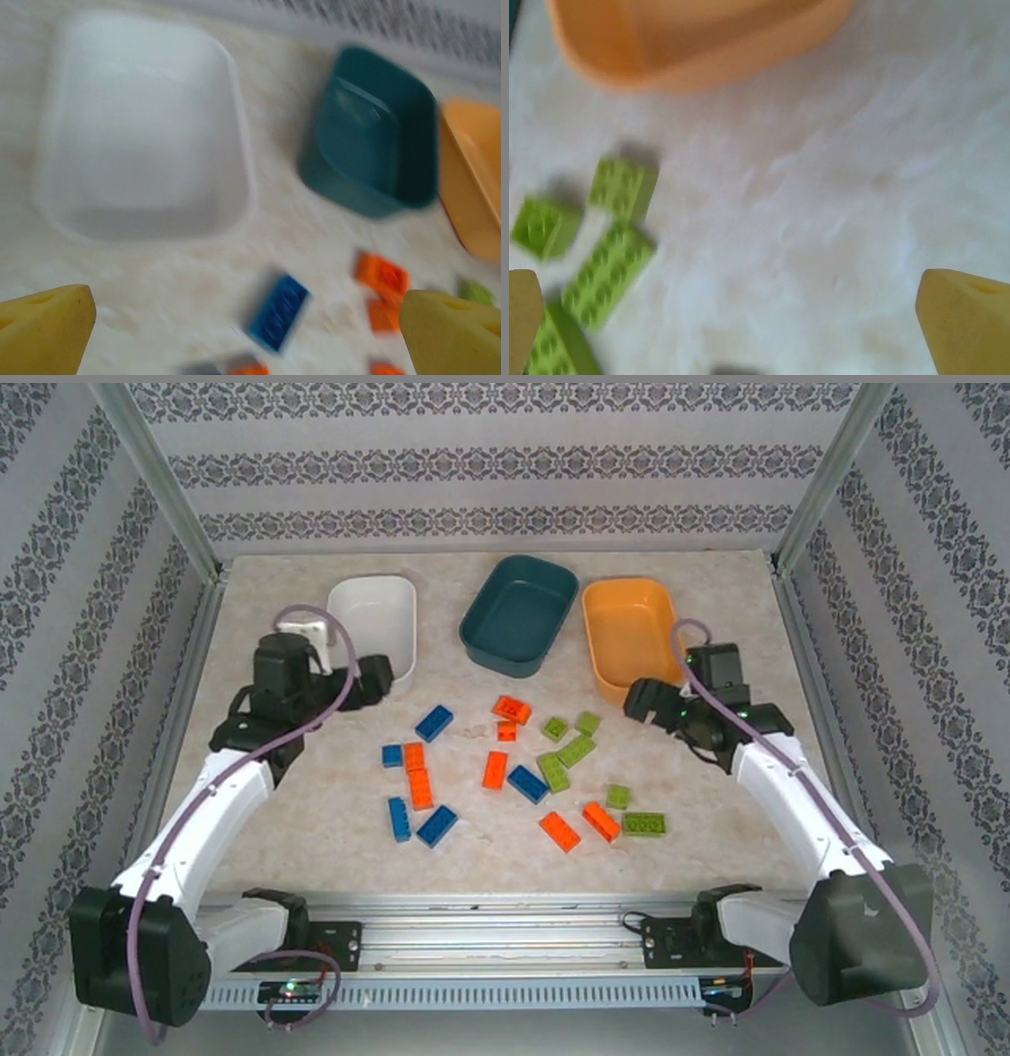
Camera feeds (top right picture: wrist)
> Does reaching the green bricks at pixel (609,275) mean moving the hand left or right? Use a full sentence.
The side of the gripper that the green bricks at pixel (609,275) is on is the left.
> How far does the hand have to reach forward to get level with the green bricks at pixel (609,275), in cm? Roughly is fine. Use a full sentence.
The forward offset of the green bricks at pixel (609,275) from the gripper's fingertips along the gripper's axis is 10 cm.
